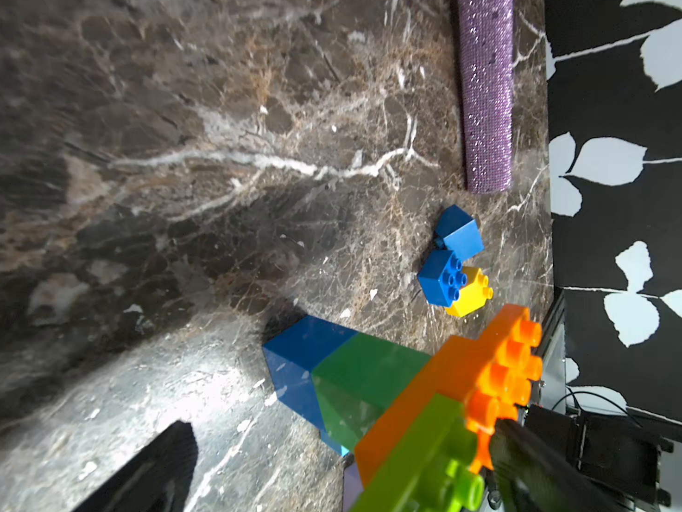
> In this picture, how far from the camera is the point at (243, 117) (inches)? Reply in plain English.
The point at (243, 117) is at a depth of 5.6 inches.
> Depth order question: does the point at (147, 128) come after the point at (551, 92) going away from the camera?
no
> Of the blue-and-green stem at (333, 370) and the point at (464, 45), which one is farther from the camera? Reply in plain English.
Between the blue-and-green stem at (333, 370) and the point at (464, 45), the one that lies farther from the camera is the point at (464, 45).
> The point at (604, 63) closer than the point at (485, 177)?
no
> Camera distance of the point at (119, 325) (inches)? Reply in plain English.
Measured from the camera, the point at (119, 325) is 4.5 inches away.
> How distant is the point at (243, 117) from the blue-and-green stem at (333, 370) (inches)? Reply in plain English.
From the blue-and-green stem at (333, 370) to the point at (243, 117) it is 4.4 inches.
